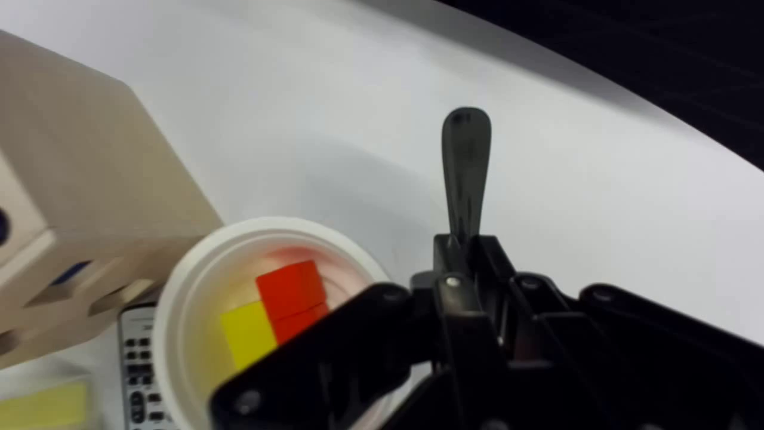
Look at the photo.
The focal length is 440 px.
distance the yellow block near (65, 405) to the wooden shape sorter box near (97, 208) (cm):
20
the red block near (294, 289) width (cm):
4
